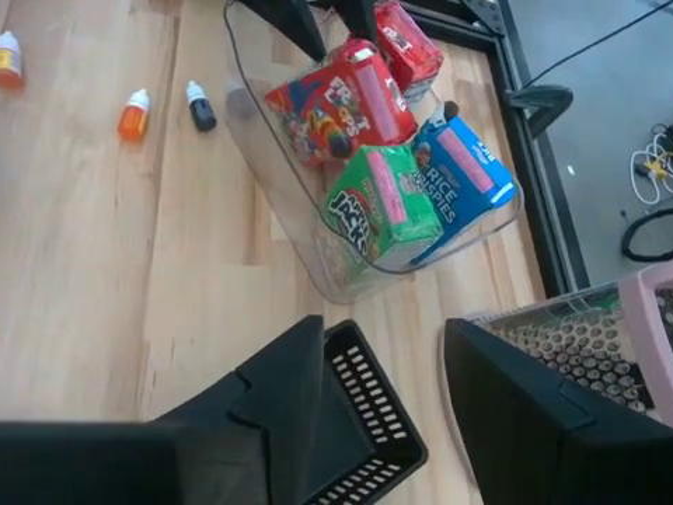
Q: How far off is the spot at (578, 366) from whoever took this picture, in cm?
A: 27.9
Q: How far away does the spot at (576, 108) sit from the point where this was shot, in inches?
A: 82.7
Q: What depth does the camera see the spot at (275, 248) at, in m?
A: 0.395
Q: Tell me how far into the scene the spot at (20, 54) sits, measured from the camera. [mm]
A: 381
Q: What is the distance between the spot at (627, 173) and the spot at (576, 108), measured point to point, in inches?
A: 14.9
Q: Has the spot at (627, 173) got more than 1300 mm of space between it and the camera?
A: yes
